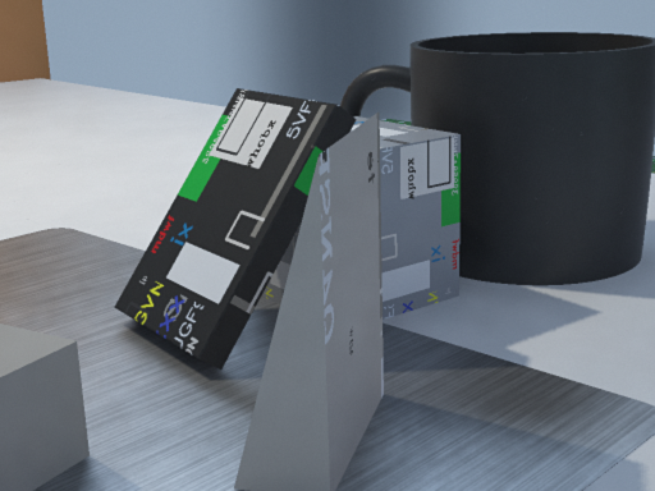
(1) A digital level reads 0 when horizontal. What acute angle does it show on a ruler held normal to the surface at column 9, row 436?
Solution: 0°
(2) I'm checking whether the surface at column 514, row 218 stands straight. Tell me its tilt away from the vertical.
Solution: 2°
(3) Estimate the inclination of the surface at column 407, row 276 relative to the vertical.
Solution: 0°
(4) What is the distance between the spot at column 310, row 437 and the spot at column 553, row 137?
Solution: 17.3 centimetres
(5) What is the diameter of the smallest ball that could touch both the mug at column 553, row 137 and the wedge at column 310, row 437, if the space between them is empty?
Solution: 10.5 centimetres
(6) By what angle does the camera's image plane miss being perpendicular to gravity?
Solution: 73°
